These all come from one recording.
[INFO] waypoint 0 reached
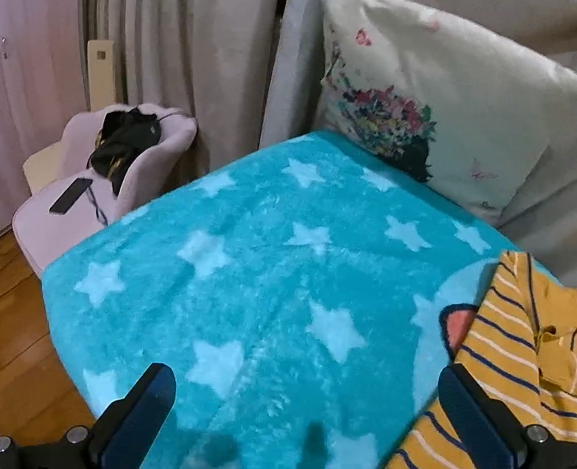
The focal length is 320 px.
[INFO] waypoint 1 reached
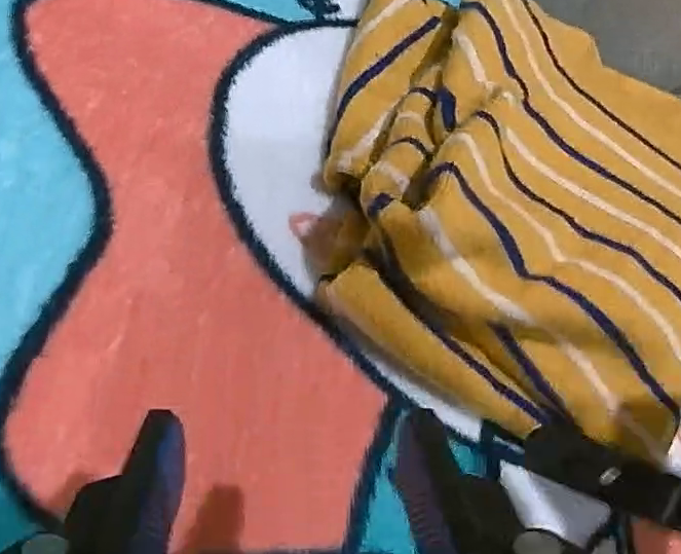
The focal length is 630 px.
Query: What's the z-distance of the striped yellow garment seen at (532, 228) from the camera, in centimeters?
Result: 24.0 centimetres
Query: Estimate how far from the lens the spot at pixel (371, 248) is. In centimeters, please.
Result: 23.9 centimetres
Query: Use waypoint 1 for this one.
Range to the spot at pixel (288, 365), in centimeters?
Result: 24.1 centimetres
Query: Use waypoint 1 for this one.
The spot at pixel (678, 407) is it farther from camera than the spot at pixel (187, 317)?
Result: yes
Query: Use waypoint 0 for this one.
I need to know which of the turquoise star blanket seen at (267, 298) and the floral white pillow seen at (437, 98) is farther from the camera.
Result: the floral white pillow
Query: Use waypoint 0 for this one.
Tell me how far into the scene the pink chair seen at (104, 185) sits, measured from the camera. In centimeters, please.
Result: 83.4 centimetres
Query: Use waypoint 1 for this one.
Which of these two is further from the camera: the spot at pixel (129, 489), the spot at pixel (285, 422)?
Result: the spot at pixel (285, 422)
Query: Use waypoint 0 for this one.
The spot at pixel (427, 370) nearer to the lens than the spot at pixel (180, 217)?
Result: yes
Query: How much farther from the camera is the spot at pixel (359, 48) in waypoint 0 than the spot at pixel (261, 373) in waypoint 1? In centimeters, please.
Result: 11.9 centimetres
